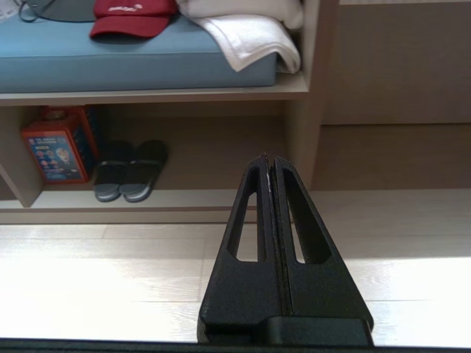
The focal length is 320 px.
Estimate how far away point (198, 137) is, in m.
1.191
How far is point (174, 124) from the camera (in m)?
1.254
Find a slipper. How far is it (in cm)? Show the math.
Location: (145, 167)
Endpoints: (129, 164), (157, 177)
Size in pixels = √((157 - 129)² + (177 - 164)²) = 31 px
Real size ≈ 10.2 cm
Distance from the camera = focal length × real size / size in pixels = 320 × 10.2 / 31 = 105.3 cm
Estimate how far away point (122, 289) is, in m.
0.819
